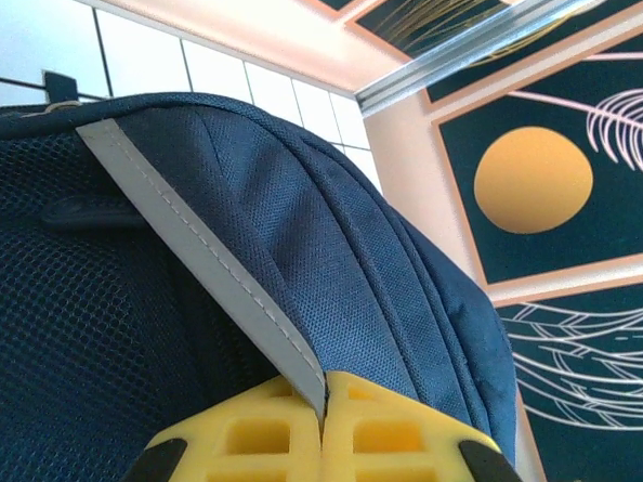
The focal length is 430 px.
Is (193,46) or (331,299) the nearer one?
(331,299)

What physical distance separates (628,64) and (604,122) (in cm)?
8.5

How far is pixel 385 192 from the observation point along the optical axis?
870 mm

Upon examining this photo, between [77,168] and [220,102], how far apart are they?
43 millimetres

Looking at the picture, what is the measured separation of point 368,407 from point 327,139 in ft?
2.099

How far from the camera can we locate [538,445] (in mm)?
745

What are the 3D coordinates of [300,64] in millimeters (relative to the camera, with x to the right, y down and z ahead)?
(-33, -274, 660)

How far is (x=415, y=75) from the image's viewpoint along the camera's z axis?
0.796 metres

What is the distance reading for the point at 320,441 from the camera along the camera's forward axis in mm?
64

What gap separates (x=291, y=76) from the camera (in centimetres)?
65.0

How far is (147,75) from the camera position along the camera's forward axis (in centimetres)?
43.5

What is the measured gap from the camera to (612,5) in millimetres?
637

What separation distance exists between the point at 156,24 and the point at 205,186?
45.4 cm

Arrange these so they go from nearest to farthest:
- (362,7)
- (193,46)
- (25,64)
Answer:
(25,64) < (193,46) < (362,7)

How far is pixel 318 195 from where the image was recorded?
0.133 m

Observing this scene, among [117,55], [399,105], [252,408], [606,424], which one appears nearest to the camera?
[252,408]

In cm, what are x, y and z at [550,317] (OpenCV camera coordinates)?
(38.3, 12.8, 72.1)

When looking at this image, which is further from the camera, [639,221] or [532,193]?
[532,193]

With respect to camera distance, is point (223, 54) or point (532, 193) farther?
point (532, 193)

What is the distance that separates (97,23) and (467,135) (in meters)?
0.607

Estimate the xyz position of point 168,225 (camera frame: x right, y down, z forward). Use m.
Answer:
(-0.033, -0.003, 0.090)

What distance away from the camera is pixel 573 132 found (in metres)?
0.681

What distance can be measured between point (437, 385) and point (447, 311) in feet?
0.093
